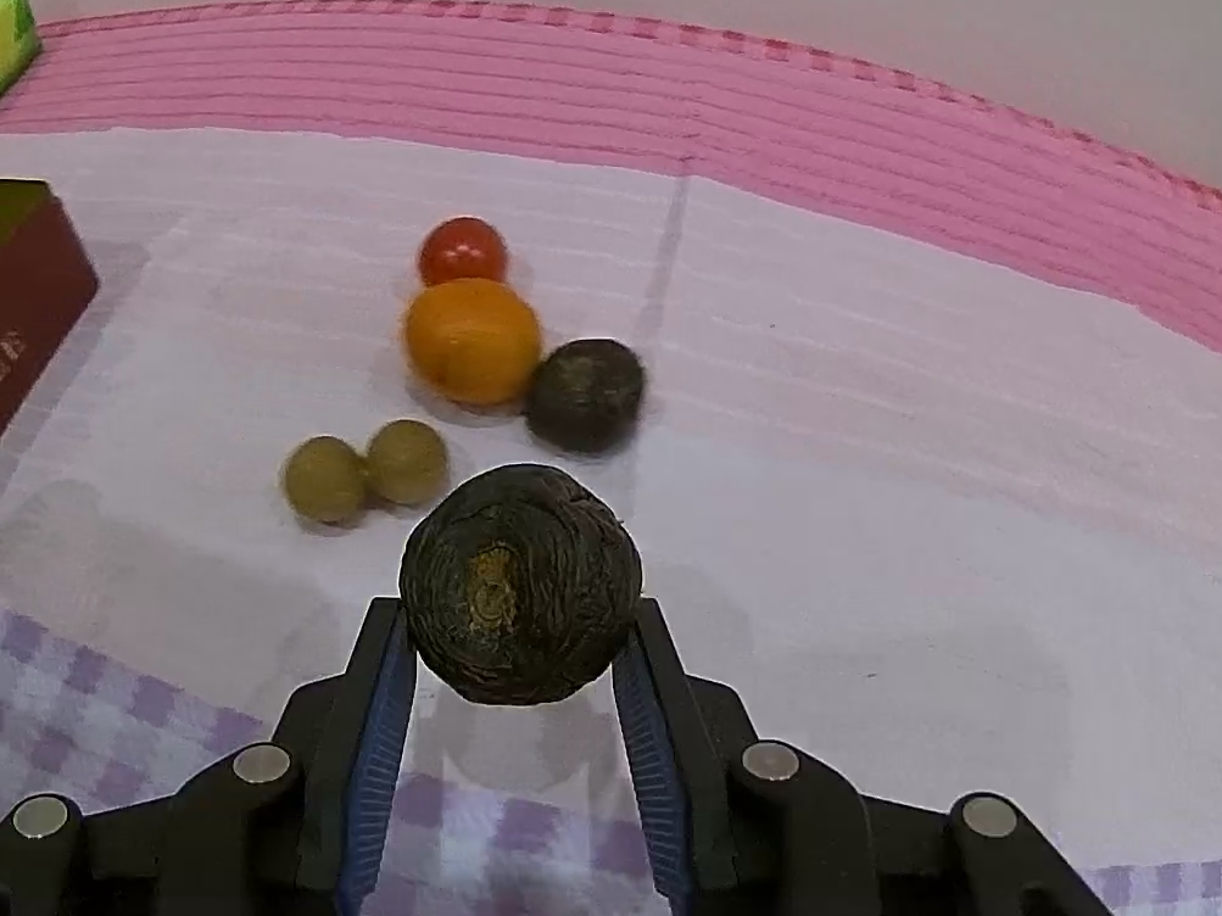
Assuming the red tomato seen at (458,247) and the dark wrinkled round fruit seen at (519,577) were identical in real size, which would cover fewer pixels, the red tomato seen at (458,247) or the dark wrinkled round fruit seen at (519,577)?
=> the red tomato
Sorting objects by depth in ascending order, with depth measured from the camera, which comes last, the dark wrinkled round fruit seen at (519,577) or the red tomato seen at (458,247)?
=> the red tomato
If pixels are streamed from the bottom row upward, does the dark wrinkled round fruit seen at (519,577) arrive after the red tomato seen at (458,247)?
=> no
